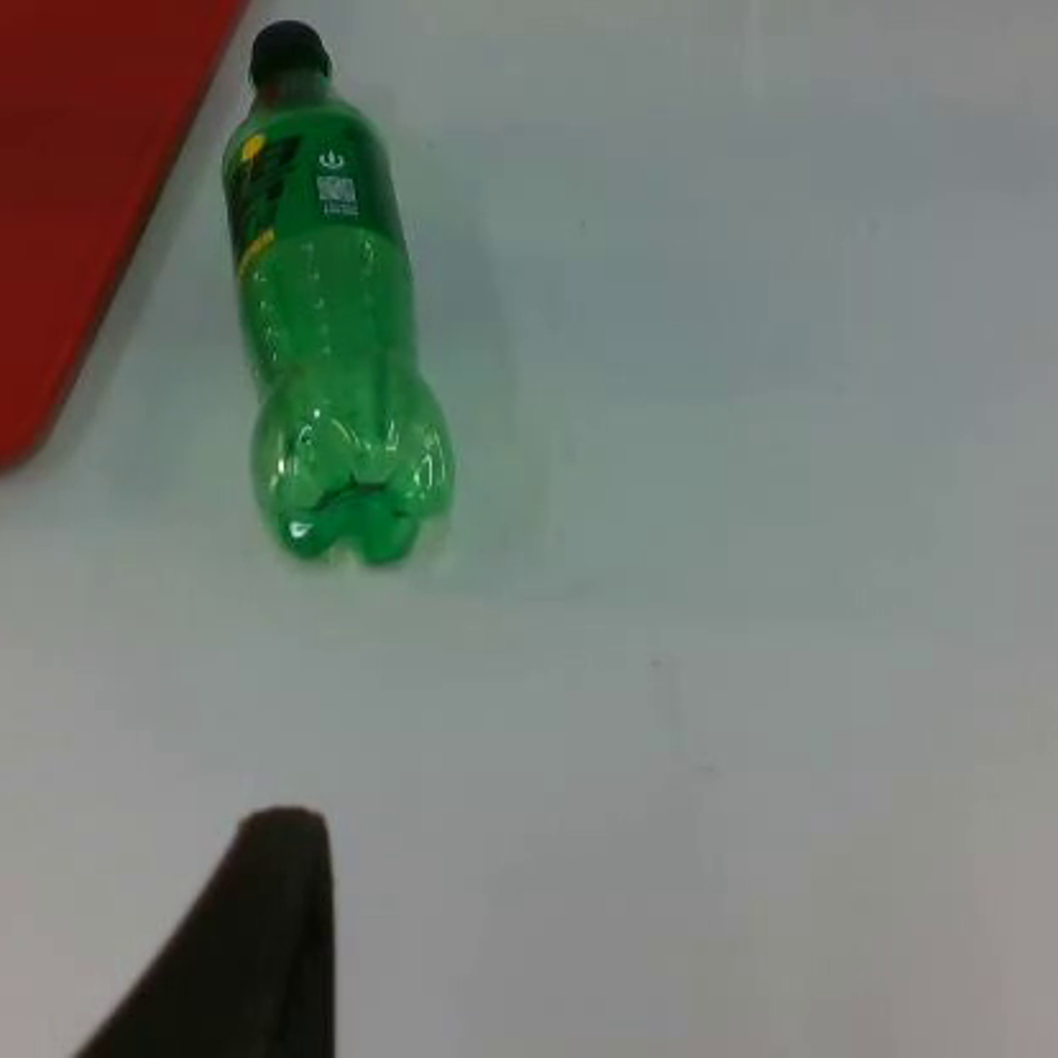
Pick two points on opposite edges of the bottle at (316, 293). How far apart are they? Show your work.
True size ≈ 5.5 cm
Opposite edges: (242, 301), (410, 285)
Size in pixels = √((410 − 242)² + (301 − 285)²) = 169 px
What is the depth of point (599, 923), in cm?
41.1
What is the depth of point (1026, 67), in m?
0.65
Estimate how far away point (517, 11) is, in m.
0.68
